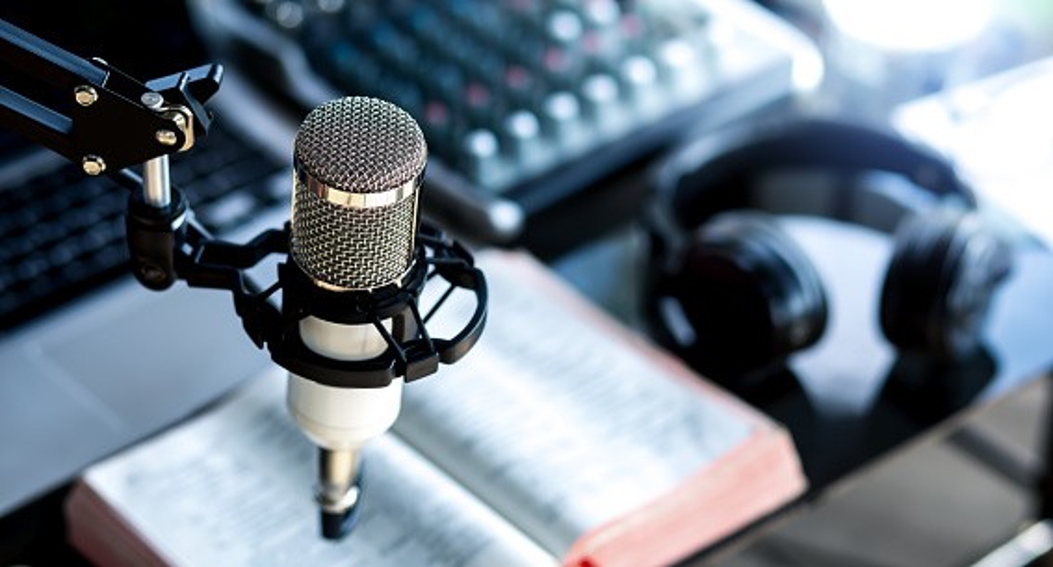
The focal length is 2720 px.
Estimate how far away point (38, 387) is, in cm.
130.0
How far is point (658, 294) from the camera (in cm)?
134.5
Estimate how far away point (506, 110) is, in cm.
143.5
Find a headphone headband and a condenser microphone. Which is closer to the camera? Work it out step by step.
Headphone headband: pixel (801, 149), depth ≈ 140.7 cm
Condenser microphone: pixel (353, 279), depth ≈ 99.7 cm
Compare the depths: 99.7 < 140.7
Closer: condenser microphone
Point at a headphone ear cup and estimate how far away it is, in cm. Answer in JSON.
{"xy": [740, 296], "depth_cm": 128.4}
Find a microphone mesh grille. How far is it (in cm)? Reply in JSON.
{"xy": [355, 170], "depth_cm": 96.4}
